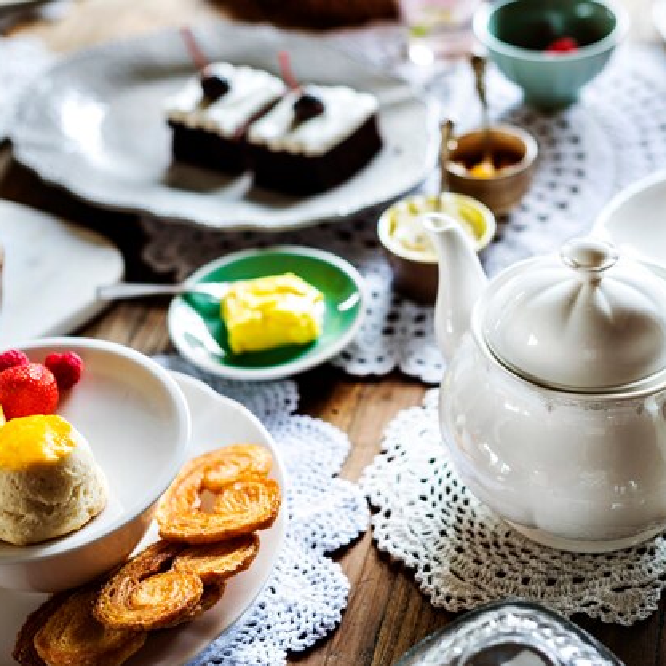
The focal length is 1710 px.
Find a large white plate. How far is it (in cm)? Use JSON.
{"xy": [134, 136], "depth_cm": 123.1}
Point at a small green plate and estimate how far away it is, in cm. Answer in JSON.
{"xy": [278, 361], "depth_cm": 102.5}
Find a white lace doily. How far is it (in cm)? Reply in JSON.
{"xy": [555, 203], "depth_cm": 114.7}
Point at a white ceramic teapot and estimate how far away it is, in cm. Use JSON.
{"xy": [598, 398], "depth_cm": 82.3}
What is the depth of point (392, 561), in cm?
91.6
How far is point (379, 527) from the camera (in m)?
0.93
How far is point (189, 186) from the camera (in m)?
1.18
